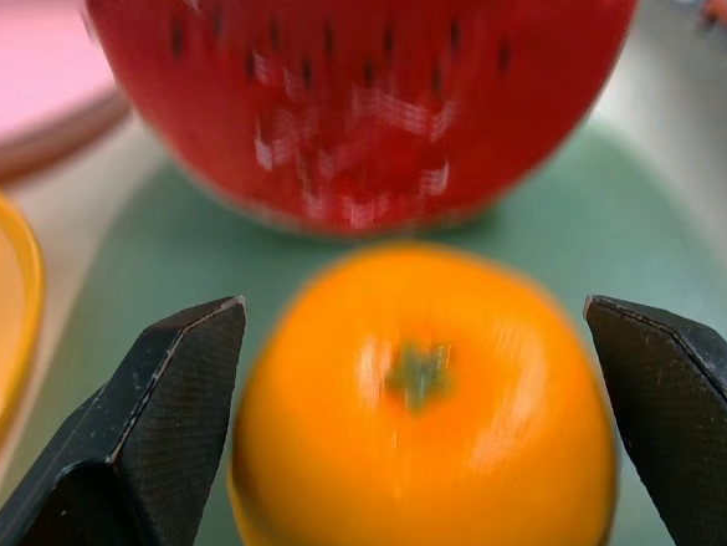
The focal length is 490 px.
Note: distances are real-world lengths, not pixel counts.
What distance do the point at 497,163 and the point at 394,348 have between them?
0.09m

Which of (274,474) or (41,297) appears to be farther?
(41,297)

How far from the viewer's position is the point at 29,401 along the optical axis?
14.3 cm

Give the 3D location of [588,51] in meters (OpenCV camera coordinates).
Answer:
(0.061, -0.060, 0.130)

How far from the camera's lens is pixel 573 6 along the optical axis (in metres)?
0.13

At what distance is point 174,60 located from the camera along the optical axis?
14.4 cm

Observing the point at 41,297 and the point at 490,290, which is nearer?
the point at 490,290

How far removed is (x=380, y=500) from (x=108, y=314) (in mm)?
129

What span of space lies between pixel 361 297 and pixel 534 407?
0.108 feet

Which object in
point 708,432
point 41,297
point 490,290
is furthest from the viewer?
point 41,297

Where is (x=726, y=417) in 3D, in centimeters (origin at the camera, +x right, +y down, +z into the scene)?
(4.6, 1.8, 6.0)

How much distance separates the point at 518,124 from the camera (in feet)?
0.47

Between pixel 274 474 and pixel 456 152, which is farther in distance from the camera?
pixel 456 152

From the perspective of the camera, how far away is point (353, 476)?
0.221 ft

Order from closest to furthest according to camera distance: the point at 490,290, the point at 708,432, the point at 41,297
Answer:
the point at 708,432, the point at 490,290, the point at 41,297

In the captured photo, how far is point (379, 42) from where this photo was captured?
136mm

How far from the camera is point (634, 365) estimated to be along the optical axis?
3.24 inches

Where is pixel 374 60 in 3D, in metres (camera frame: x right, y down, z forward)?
(0.003, -0.061, 0.139)

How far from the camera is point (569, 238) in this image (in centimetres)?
16.4

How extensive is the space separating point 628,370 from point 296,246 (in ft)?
0.38

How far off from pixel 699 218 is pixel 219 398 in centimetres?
16.7

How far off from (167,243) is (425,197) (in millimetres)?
96

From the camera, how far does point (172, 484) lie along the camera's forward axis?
0.07 m
